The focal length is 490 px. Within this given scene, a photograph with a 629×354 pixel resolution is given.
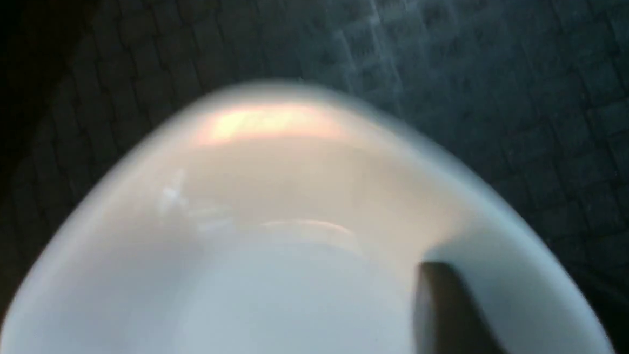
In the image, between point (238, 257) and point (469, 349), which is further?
point (238, 257)

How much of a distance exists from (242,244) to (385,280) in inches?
1.40

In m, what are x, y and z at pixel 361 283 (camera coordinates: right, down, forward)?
(0.011, 0.025, 0.113)

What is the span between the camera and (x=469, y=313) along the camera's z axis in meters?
0.09

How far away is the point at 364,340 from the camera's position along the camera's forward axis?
0.371ft

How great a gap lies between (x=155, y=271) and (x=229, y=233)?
20 millimetres

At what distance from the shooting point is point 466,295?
3.93 inches

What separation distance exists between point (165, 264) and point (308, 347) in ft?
0.13

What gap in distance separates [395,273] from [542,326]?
0.03 metres

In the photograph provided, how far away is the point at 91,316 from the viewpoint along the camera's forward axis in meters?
0.12

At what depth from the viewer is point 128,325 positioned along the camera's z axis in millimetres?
120

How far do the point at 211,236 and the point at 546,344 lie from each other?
3.17 inches

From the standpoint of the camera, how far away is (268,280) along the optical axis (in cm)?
11.9

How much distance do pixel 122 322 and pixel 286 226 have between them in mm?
46

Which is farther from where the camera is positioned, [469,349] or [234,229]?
[234,229]

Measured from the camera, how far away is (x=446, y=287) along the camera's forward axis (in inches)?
4.06

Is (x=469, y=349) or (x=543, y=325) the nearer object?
(x=469, y=349)

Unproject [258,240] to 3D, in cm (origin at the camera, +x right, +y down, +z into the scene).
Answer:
(-1.4, 1.6, 11.9)

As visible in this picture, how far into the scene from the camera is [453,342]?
87 millimetres

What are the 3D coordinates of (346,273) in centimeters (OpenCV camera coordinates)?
(0.7, 2.3, 11.4)

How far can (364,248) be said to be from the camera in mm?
113
